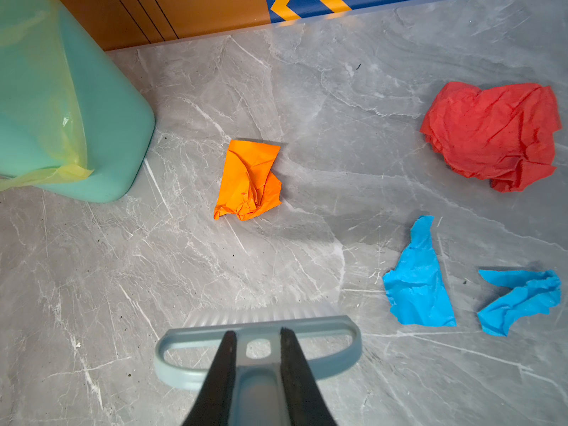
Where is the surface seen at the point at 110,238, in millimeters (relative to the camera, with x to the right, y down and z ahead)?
(-267, 37, 342)

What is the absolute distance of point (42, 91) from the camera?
21.2cm

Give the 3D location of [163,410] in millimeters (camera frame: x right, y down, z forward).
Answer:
(-138, 210, 266)

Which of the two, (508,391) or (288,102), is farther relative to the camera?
(288,102)

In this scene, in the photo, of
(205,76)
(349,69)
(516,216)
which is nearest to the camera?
(516,216)

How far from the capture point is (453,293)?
0.251 meters

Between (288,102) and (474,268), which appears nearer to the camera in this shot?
(474,268)

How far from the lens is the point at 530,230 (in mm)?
255

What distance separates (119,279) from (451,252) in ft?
1.335

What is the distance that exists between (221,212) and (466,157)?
28.1 centimetres

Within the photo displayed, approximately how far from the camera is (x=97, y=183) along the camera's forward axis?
0.998ft

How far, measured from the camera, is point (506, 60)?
0.305 metres

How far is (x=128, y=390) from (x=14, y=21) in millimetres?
377

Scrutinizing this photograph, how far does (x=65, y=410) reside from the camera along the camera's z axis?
28.5 cm

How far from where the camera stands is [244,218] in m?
0.304

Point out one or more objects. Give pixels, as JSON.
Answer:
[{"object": "brush", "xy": [342, 332]}]

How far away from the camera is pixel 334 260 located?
0.277 m

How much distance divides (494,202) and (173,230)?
37.5cm
